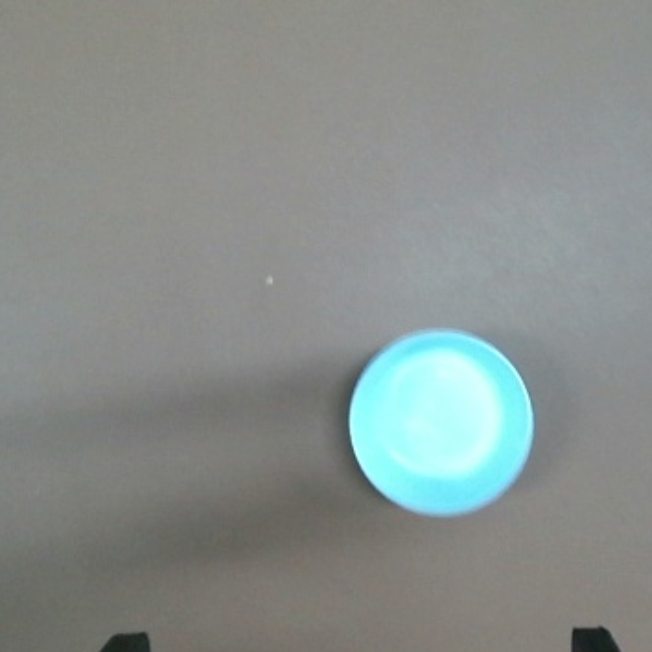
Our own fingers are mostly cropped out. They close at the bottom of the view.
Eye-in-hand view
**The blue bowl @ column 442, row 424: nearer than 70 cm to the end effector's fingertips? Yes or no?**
Yes

